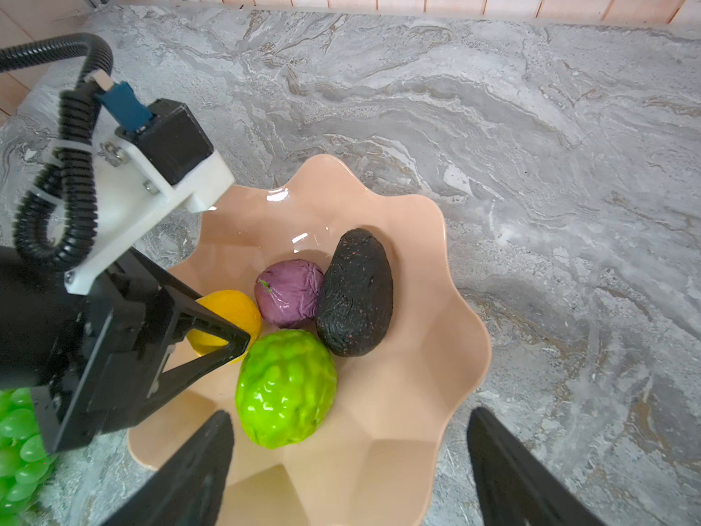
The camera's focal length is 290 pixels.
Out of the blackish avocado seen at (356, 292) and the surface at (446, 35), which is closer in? The blackish avocado seen at (356, 292)
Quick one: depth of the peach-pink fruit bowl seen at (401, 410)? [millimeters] 203 mm
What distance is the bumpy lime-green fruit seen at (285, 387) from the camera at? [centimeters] 17.9 cm
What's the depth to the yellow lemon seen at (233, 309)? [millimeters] 218 mm
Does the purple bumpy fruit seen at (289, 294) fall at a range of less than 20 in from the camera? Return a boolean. True
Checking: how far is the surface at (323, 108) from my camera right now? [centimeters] 34.9 cm
